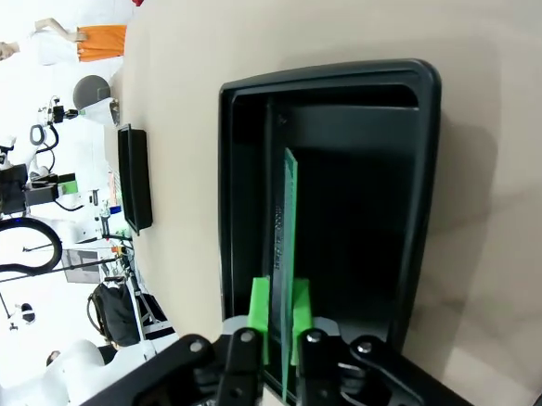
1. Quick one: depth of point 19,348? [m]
~2.123 metres
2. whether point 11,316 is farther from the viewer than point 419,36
Yep
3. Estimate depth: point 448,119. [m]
~0.112 metres
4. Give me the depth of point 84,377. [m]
~0.596 metres
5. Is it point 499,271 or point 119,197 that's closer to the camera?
Point 499,271
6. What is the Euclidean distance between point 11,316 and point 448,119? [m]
~2.738 metres
